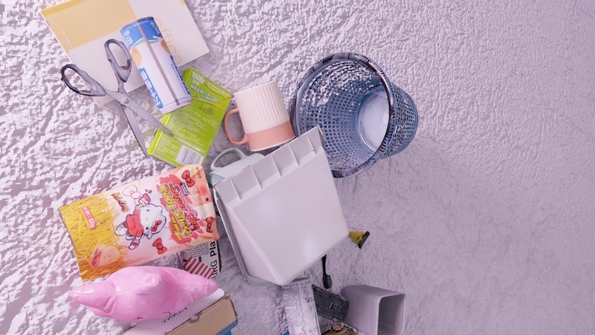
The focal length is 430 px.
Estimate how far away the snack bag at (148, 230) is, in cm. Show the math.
Edges: (71, 241), (211, 196)
Actual span: about 21.6 cm
Span in pixels = sqrt((211 - 71)^2 + (241 - 196)^2) = 147 px
Depth = focal length * actual span / span in pixels = 430 * 21.6 / 147 = 63.2 cm
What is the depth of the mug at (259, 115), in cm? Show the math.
Edges: (224, 129), (286, 109)
Actual span: about 11.4 cm
Span in pixels = sqrt((286 - 224)^2 + (129 - 109)^2) = 65 px
Depth = focal length * actual span / span in pixels = 430 * 11.4 / 65 = 75.4 cm
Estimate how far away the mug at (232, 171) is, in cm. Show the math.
Edges: (210, 187), (262, 154)
Actual span: about 10.5 cm
Span in pixels = sqrt((262 - 210)^2 + (187 - 154)^2) = 62 px
Depth = focal length * actual span / span in pixels = 430 * 10.5 / 62 = 72.8 cm
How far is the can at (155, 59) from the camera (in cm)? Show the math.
Edges: (133, 20), (178, 109)
Actual span: about 14.6 cm
Span in pixels = sqrt((178 - 133)^2 + (109 - 20)^2) = 100 px
Depth = focal length * actual span / span in pixels = 430 * 14.6 / 100 = 62.8 cm
